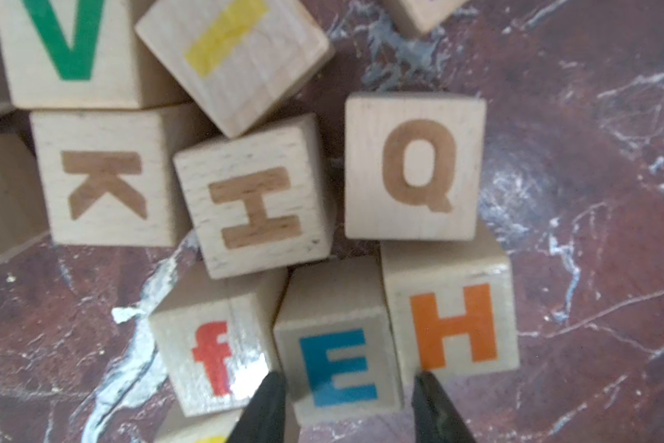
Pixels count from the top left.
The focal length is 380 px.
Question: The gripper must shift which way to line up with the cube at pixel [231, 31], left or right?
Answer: Should be left.

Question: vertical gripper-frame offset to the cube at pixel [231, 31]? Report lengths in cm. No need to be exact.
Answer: 8cm up.

